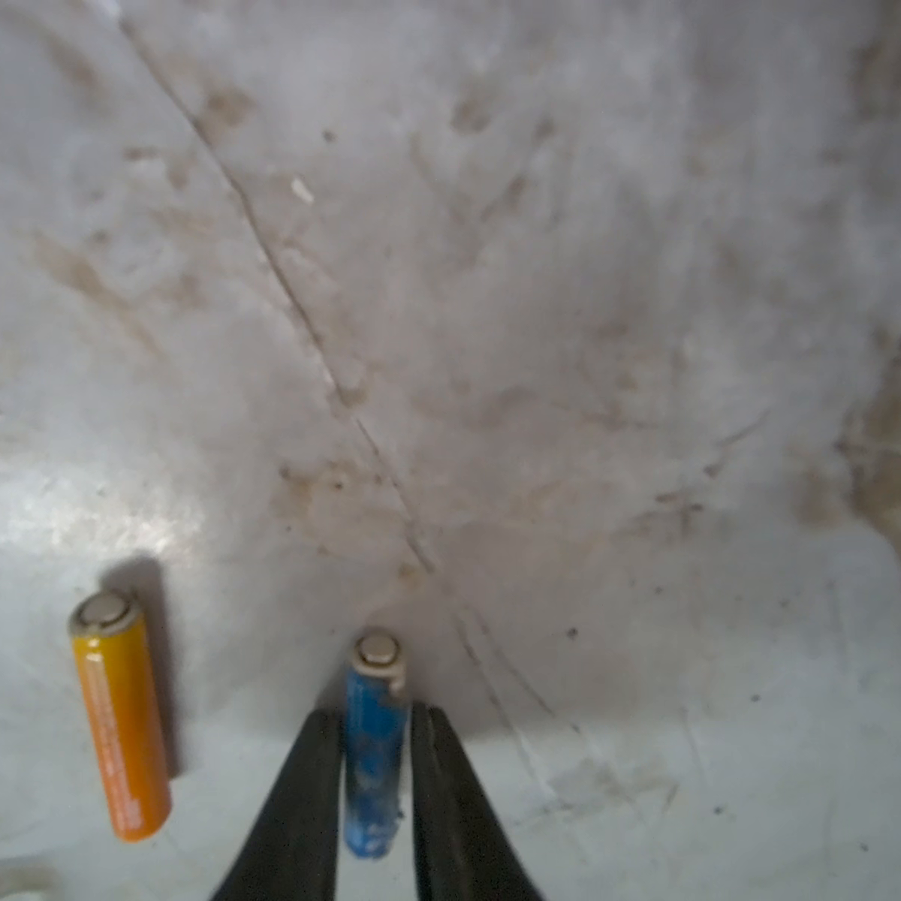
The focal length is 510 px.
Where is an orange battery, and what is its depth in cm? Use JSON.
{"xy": [106, 624], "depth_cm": 7.6}
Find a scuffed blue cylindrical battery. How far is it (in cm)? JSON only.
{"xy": [376, 715], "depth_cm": 8.4}
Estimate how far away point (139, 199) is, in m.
0.064
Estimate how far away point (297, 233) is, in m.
0.066
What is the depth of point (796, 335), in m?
0.075
